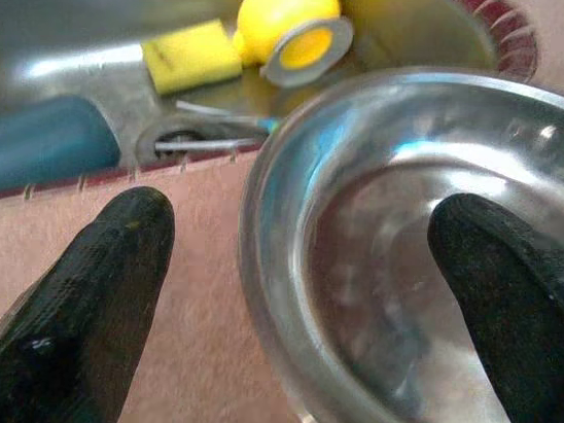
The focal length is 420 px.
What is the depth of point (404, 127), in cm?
15.8
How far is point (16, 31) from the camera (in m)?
0.38
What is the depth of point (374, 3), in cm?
36.2
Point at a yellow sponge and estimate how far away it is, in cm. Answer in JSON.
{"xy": [191, 57], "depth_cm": 41.0}
